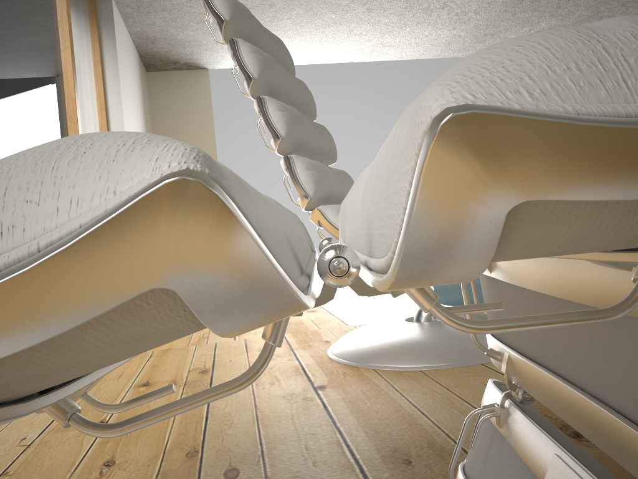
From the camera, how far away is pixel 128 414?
1.12 meters

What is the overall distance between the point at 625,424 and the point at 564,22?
278 inches

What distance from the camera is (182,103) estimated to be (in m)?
6.74

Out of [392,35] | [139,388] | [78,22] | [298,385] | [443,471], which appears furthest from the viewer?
[392,35]

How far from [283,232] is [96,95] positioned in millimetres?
4532

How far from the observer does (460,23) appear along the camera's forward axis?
6.08m

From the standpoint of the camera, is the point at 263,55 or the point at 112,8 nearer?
the point at 263,55

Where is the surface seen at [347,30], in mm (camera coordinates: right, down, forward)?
(306, -2071, 5963)

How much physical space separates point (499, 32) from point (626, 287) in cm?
691

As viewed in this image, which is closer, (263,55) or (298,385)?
(298,385)

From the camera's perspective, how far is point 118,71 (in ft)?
15.1

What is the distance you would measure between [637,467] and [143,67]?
677 cm

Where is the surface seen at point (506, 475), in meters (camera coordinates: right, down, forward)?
(0.17, 0.23, 0.50)

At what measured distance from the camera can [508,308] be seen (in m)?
0.52

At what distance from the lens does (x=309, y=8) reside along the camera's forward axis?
17.3ft

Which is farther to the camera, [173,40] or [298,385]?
[173,40]

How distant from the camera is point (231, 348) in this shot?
170cm

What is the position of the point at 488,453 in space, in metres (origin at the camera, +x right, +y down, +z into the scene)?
(0.17, 0.23, 0.56)

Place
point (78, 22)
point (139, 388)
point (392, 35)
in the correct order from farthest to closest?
1. point (392, 35)
2. point (78, 22)
3. point (139, 388)

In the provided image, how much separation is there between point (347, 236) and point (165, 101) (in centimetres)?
667

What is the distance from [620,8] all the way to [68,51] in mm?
5725

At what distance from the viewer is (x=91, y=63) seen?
425cm

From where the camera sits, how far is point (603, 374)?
35cm
